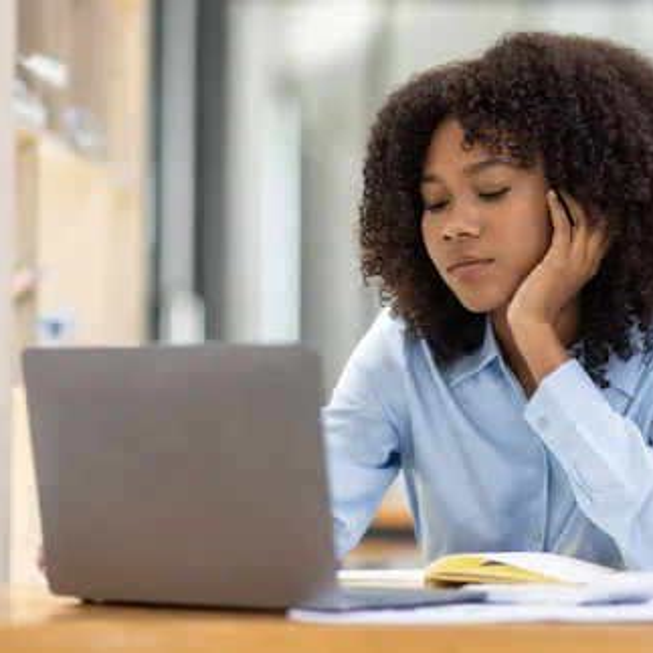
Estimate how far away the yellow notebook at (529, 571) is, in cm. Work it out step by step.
Endpoints: (423, 572), (612, 569)
Actual size ≈ 16.4 cm
Apparent size = √((612 − 423)² + (572 − 569)²) = 189 px
Focal length ≈ 2550 px
Distance from the camera = focal length × actual size ÷ apparent size = 2550 × 16.4 ÷ 189 = 221.3 cm
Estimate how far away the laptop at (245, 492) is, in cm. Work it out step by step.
Endpoints: (53, 593), (467, 593)
Actual size ≈ 32.6 cm
Apparent size = 467 − 53 = 414 px
Distance from the camera = focal length × actual size ÷ apparent size = 2550 × 32.6 ÷ 414 = 200.8 cm
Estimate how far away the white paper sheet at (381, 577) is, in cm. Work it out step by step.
Endpoints: (337, 579), (424, 579)
Actual size ≈ 8.0 cm
Apparent size = 424 − 337 = 87 px
Distance from the camera = focal length × actual size ÷ apparent size = 2550 × 8.0 ÷ 87 = 234.5 cm
